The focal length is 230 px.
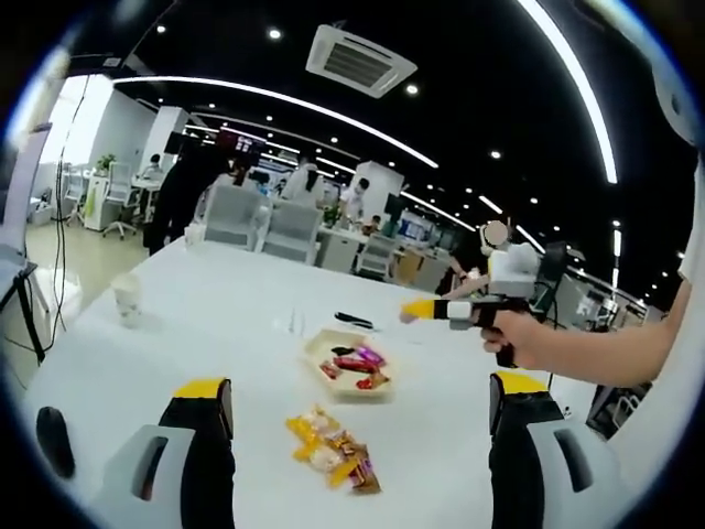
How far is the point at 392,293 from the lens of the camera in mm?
1138

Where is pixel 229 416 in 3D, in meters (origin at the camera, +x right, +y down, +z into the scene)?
(-0.059, 0.068, 0.081)

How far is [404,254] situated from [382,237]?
162.9cm

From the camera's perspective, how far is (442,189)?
4.979 metres

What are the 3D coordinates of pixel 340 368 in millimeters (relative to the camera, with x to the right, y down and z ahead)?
(-32, 198, 440)

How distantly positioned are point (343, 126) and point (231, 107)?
2.663 m

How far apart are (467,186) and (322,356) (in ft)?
17.553

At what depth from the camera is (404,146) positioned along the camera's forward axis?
3665 mm

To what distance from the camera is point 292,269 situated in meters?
0.960

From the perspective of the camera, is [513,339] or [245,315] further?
[245,315]

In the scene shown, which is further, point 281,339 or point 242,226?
point 242,226

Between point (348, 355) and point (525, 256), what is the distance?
1.322 ft

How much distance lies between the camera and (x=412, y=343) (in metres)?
0.671

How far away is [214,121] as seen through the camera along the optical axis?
165.94 inches

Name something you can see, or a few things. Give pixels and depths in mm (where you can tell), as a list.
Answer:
- white table (220,320): 443 mm
- shallow tan container (331,344): 513 mm
- paper cup (127,300)
- black mouse (53,441)

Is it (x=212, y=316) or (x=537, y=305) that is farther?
(x=537, y=305)

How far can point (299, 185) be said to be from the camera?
6.723 ft

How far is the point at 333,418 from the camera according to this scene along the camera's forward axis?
309 mm
